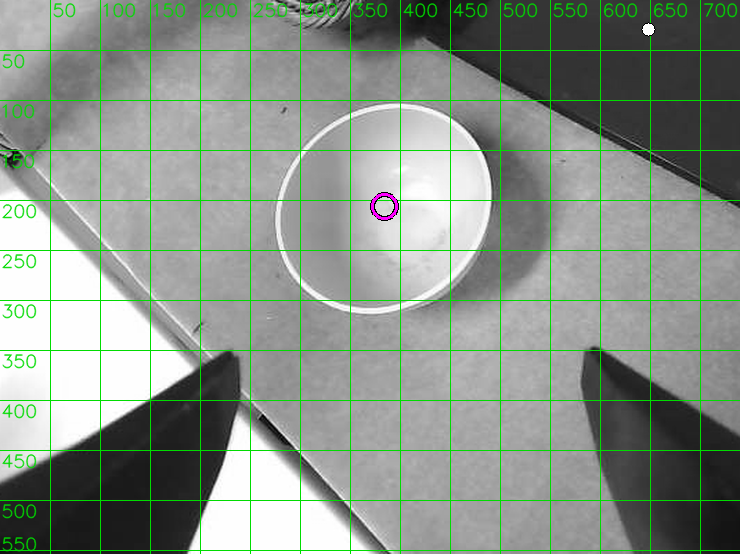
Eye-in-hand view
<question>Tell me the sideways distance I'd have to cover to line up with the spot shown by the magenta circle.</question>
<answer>Left 1.7 cm</answer>
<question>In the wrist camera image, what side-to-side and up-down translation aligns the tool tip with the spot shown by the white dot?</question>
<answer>Right 14.5 cm, then up 4.3 cm</answer>
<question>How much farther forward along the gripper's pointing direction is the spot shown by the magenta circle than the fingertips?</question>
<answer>26.2 cm</answer>
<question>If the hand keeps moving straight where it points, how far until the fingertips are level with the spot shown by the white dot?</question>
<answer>29.3 cm</answer>
